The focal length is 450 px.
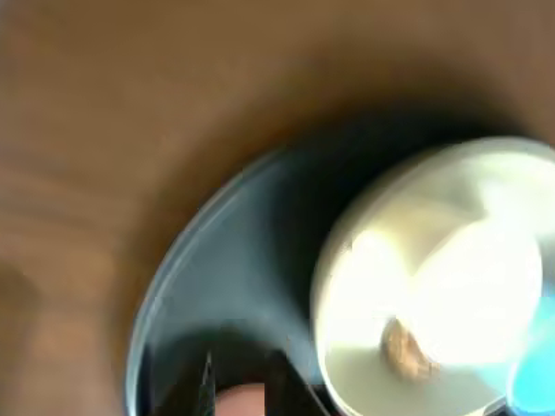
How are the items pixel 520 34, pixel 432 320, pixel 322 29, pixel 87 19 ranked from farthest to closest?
1. pixel 520 34
2. pixel 322 29
3. pixel 432 320
4. pixel 87 19

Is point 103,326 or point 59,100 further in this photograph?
point 103,326

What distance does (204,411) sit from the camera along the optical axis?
0.228ft

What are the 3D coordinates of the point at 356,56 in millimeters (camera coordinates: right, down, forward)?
(47, -90, 270)

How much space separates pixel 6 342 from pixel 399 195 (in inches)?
9.59

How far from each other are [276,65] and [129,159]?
0.323 feet

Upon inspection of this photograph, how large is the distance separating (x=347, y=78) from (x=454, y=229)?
108 mm

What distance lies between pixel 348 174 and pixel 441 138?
0.072 metres

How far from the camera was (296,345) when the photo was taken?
0.318 metres

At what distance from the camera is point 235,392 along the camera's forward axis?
306mm

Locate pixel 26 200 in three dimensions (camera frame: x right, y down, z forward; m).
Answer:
(-0.136, -0.004, 0.230)

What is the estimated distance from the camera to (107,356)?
27.4 centimetres

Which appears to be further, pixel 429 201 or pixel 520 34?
pixel 520 34

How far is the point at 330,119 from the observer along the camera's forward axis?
0.908 feet

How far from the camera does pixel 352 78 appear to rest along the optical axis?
0.898 feet

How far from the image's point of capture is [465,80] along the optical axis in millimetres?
301

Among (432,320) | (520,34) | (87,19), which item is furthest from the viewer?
(520,34)

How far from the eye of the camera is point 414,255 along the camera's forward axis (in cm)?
23.4

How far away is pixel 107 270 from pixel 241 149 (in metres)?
0.107

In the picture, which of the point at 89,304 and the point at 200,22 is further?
the point at 89,304

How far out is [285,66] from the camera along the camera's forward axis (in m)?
0.257

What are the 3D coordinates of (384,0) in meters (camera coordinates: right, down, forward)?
(0.062, -0.121, 0.266)

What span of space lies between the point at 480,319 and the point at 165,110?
0.208 metres
